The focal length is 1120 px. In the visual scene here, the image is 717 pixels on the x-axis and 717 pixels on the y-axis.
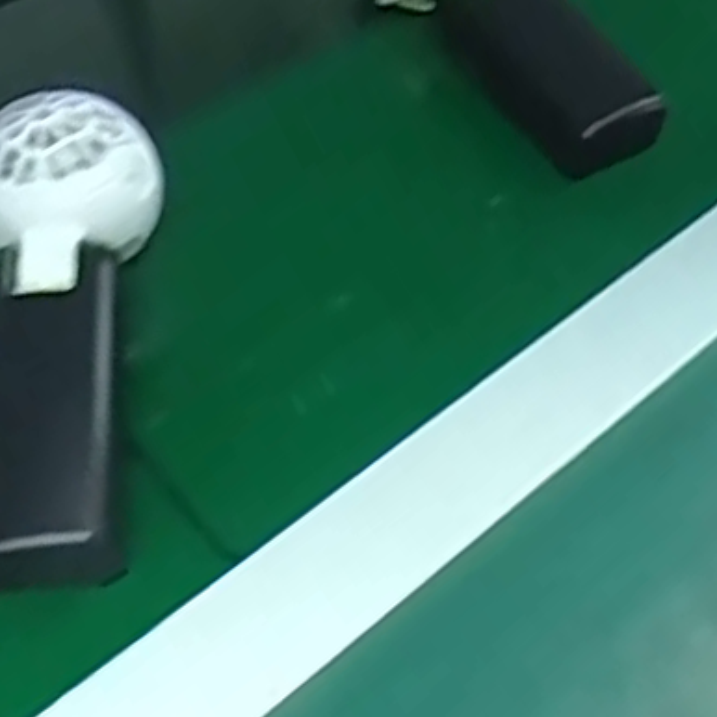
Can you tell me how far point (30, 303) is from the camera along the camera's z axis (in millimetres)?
356

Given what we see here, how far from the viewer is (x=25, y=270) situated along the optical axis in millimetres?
361

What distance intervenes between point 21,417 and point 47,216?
0.232 feet

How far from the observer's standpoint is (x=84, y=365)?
34.3 cm

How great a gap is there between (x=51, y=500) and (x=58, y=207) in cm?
10.0

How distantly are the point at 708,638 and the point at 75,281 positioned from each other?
0.22m

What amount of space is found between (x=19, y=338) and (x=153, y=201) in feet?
0.23

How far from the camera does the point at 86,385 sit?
340 millimetres

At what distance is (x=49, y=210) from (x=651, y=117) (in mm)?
233

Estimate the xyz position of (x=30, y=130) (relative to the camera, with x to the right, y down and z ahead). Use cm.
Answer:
(-10.7, -7.4, 36.9)

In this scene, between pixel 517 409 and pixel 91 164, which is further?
pixel 517 409

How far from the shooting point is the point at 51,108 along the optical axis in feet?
1.23

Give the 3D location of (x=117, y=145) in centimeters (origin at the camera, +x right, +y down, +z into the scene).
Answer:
(-8.1, -7.2, 38.0)

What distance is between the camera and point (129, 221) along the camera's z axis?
1.249 ft

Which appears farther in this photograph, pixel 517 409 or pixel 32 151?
pixel 517 409

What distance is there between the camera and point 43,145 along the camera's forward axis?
0.37m

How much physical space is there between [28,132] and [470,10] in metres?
0.20

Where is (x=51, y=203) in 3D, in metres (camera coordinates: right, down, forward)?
(-0.100, -0.051, 0.368)

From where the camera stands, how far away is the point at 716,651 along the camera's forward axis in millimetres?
321

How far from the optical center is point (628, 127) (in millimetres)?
444
